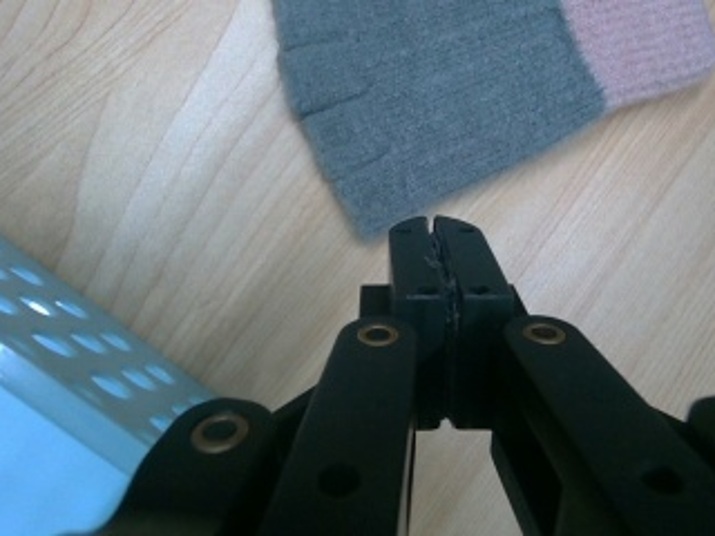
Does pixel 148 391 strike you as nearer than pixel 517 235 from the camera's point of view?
Yes

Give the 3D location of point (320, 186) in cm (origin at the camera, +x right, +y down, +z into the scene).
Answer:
(-1.2, -2.8, 16.9)

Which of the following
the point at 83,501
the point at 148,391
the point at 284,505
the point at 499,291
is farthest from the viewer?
the point at 83,501

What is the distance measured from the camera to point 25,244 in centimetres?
16.4

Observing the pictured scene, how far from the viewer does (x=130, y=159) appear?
0.550ft

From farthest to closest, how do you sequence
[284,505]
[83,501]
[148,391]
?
[83,501] → [148,391] → [284,505]

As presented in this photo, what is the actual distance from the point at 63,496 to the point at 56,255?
0.075 metres

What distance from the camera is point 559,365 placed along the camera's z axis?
6.8 cm

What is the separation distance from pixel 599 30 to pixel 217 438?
0.181 meters

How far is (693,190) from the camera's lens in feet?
0.571

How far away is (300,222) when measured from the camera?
0.551ft

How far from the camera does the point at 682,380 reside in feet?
0.549

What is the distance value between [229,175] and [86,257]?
0.173 ft

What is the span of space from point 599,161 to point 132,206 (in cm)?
16.5

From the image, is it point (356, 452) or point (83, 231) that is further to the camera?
point (83, 231)

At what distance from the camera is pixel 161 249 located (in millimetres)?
165

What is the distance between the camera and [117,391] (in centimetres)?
10.1

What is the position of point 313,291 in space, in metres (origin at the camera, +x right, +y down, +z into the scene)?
(-0.014, 0.008, 0.166)

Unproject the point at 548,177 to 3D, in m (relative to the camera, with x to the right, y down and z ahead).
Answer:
(0.070, -0.033, 0.172)

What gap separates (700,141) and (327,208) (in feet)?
0.478

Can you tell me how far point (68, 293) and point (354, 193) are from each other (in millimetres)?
93

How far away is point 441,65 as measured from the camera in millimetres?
167

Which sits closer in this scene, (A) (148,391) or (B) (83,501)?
(A) (148,391)
